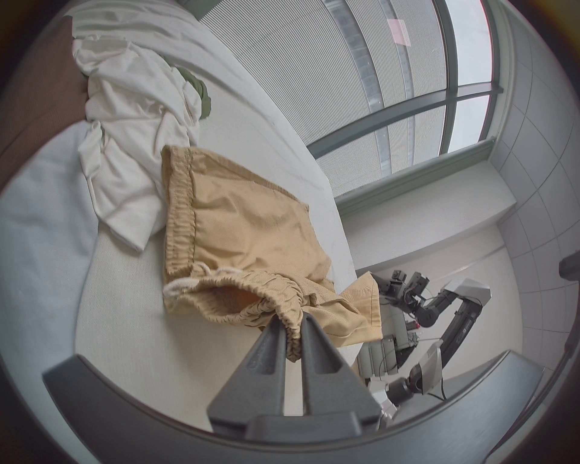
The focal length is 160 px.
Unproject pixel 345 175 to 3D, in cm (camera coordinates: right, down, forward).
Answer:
(63.0, -63.5, 165.4)

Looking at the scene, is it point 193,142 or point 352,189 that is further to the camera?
point 352,189

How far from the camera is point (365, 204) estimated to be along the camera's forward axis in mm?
1954

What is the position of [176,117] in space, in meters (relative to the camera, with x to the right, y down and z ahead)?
(-0.134, -0.137, 0.134)

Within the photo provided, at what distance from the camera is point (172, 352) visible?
0.099 meters

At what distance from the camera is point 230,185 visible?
204 mm

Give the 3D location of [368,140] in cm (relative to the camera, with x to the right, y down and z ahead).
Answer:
(75.8, -87.4, 126.8)

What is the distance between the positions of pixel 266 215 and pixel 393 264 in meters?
2.345

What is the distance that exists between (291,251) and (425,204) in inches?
89.67

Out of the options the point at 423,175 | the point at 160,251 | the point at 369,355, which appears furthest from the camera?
the point at 369,355

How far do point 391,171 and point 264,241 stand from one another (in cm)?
200.6

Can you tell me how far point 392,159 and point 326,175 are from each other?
2.589 ft

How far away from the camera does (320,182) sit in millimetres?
1077

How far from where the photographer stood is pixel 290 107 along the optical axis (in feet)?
3.356

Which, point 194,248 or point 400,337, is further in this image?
point 400,337

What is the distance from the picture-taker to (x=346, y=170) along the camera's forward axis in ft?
5.221

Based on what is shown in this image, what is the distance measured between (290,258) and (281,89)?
1230 millimetres

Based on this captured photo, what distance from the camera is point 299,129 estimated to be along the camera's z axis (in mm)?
1213

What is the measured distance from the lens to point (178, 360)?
0.323ft

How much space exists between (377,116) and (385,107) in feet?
0.471

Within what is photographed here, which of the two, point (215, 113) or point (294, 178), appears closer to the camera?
point (215, 113)

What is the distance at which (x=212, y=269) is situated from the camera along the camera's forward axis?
0.479ft

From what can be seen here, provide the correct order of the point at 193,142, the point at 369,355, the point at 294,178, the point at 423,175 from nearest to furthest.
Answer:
1. the point at 193,142
2. the point at 294,178
3. the point at 423,175
4. the point at 369,355
